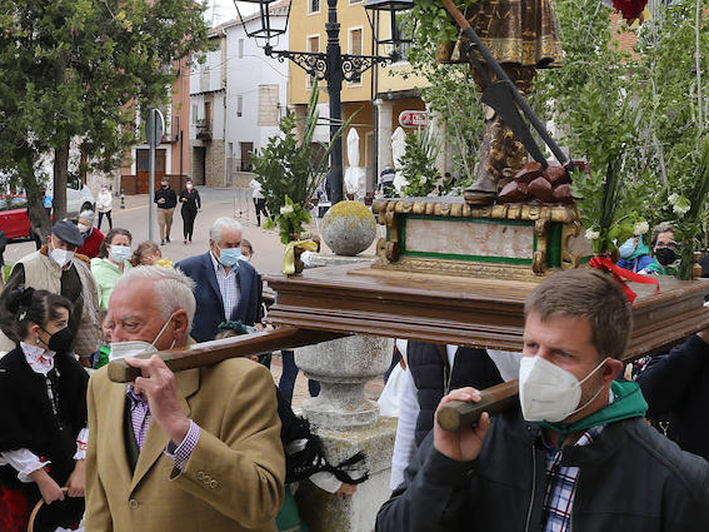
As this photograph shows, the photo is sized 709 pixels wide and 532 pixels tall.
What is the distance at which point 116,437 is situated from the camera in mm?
3087

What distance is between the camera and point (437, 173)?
14.1ft

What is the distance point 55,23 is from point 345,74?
5.73 meters

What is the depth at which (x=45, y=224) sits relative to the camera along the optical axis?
17.4m

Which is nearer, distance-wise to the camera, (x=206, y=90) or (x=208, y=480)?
(x=208, y=480)

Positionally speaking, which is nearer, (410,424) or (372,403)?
(410,424)

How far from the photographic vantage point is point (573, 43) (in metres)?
13.5

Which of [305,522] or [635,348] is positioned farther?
[305,522]

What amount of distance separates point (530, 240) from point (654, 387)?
0.95m

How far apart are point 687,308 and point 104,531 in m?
1.95

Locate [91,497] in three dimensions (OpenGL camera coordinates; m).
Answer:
(-0.77, -0.68, -3.20)

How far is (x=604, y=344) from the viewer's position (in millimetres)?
2336

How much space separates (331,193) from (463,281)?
221 inches

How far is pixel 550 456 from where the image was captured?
244 centimetres

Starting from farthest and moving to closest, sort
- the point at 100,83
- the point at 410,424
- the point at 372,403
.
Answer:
the point at 100,83
the point at 372,403
the point at 410,424

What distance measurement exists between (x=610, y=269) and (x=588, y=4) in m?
8.98

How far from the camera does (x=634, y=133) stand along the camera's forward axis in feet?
11.9

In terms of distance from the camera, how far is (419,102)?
3923 centimetres

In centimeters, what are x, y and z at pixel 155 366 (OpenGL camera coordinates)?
(-47, -23, -256)

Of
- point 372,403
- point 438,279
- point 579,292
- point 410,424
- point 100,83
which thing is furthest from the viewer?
point 100,83

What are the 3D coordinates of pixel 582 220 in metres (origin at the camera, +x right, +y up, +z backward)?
(0.69, 0.14, -3.34)

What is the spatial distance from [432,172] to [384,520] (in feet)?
6.44

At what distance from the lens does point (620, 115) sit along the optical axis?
150 inches
